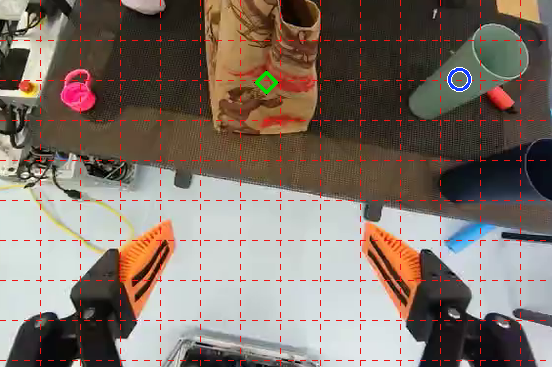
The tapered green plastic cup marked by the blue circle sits 14.4 inches from the camera.
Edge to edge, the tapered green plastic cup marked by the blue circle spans 3.2 inches.
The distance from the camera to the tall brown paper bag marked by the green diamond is 10.6 inches.
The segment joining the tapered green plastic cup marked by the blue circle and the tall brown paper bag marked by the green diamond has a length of 12.6 inches.
